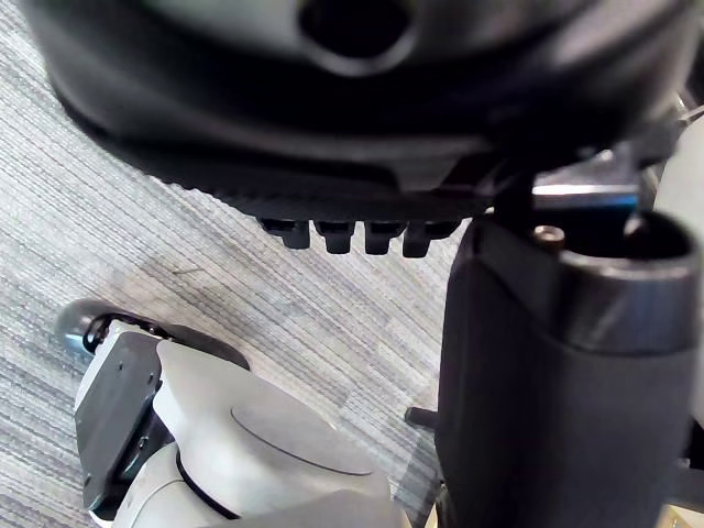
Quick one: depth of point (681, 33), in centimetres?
3.4 centimetres
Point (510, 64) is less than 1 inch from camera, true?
no
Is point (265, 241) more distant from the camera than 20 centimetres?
yes
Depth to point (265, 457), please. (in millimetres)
123 millimetres
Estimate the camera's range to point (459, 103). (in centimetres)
4.2 centimetres
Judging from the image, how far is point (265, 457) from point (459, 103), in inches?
5.1 inches
